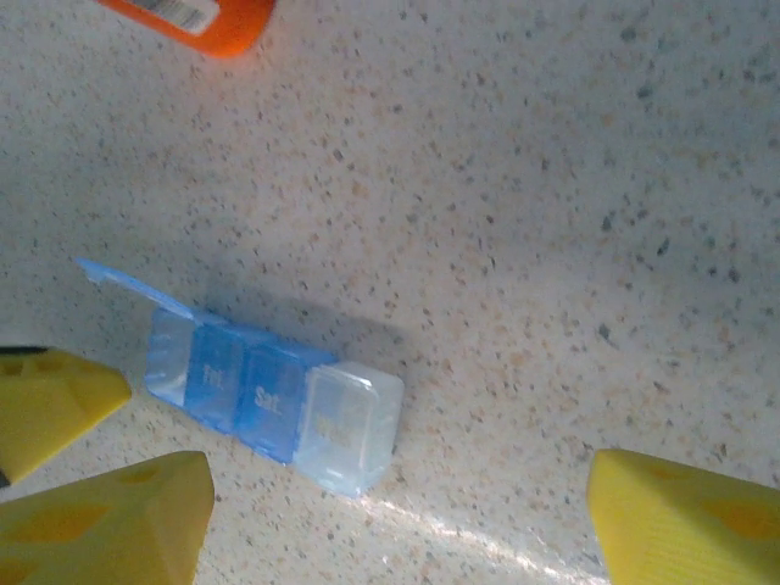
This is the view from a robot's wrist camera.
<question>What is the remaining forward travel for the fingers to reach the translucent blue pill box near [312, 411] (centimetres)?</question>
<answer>5.9 cm.</answer>
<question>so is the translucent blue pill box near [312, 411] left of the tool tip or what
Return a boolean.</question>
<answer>True</answer>
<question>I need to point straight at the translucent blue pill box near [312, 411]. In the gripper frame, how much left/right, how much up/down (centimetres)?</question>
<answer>Left 2.8 cm / down 3.3 cm.</answer>
